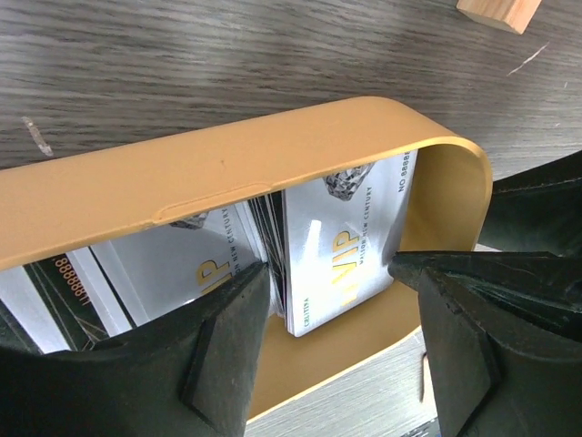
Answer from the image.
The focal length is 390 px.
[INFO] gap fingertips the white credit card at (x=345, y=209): 1.0 in
